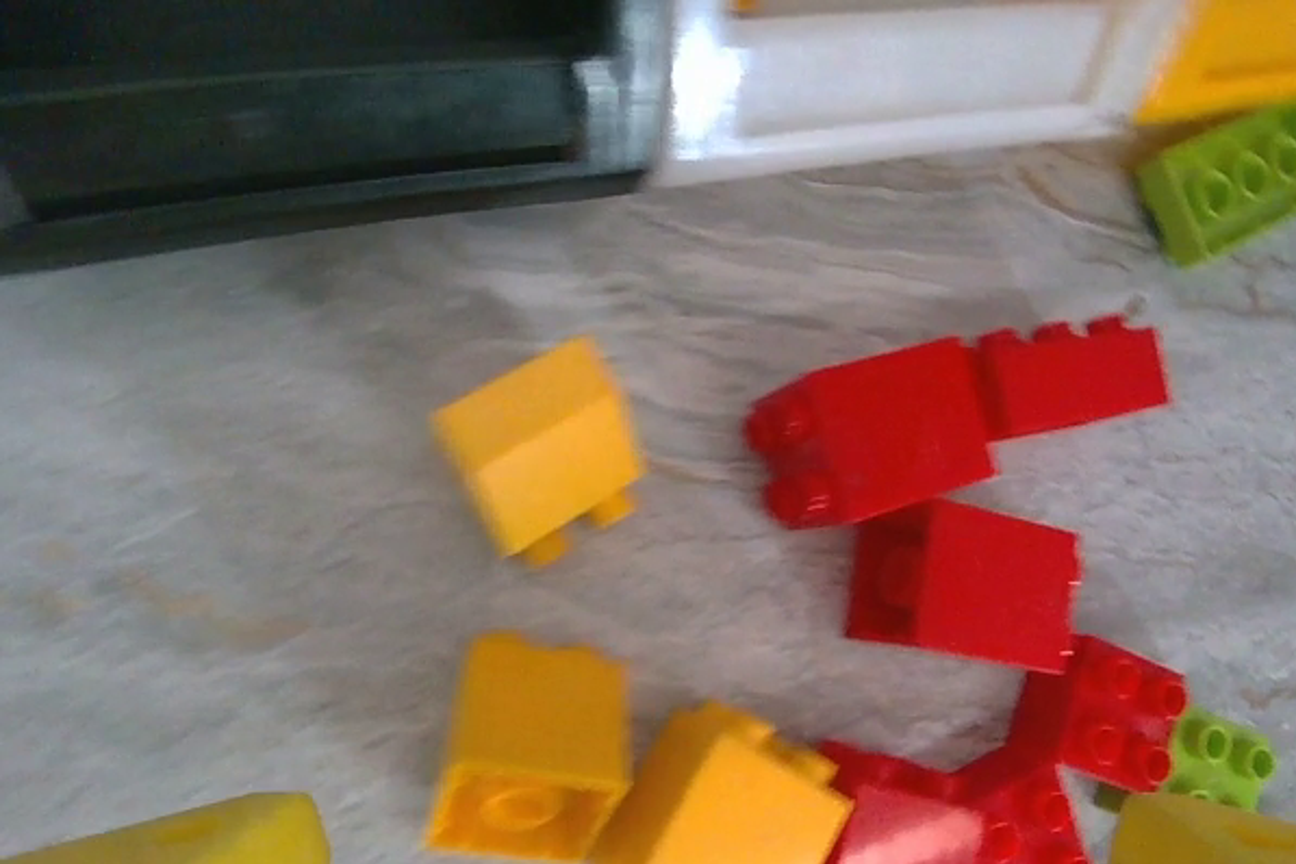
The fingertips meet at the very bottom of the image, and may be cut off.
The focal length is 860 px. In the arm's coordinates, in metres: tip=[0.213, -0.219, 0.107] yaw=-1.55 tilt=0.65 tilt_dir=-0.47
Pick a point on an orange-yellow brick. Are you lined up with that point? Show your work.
Orange-yellow brick: pixel (717, 836)
Spot straight below the gripper: (599, 755)
Gap right in the image ≈ 0.022 m
Gap up in the image ≈ -0.015 m
Image right, in the arm's axes = (cos(yaw), sin(yaw)) = (cos(-1.55), sin(-1.55)) = (0.021, -1.000)
Image up, in the arm's axes = (-sin(yaw), cos(yaw)) = (1.000, 0.021)
Move = gap right · image right + gap up · image up = 0.022 · (0.021, -1.000) + (-0.015) · (1.000, 0.021) = (-0.015, -0.022) m
Target = tip + move = (0.213, -0.219) + (-0.015, -0.022) = (0.198, -0.241) m
Distance to move = √((-0.015)² + (-0.022)²) = 0.027 m
Lined up (within 0.02 m)? 0.027 ≥ 0.02, so no
